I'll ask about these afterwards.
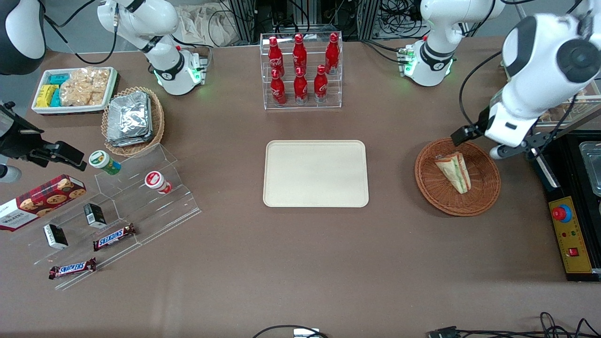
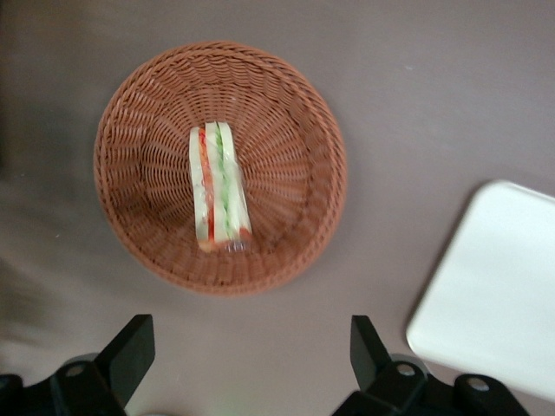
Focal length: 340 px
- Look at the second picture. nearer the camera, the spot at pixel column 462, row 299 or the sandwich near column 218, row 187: The sandwich near column 218, row 187
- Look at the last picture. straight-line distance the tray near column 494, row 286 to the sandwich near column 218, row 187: 39.1 centimeters
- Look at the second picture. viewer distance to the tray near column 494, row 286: 45.3 centimeters
